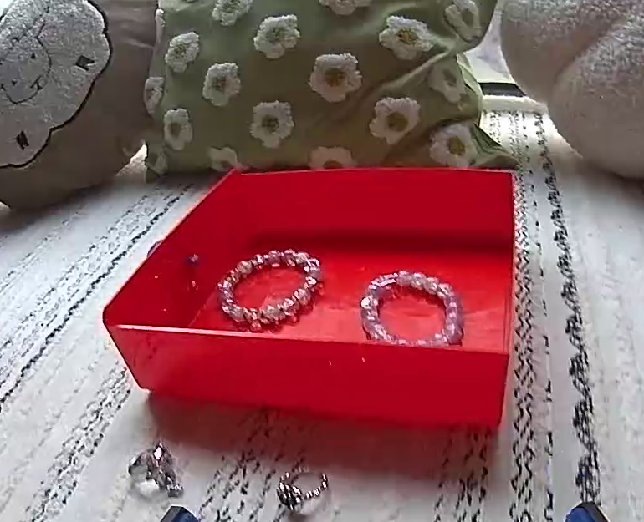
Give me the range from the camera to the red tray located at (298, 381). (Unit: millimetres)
229 millimetres
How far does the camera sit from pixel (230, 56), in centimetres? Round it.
48 centimetres
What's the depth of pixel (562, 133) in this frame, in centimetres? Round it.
43 centimetres
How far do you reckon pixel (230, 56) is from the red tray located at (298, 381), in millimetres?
368 millimetres
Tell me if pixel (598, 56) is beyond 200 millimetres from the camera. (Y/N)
Y
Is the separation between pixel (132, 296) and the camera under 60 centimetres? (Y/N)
Y
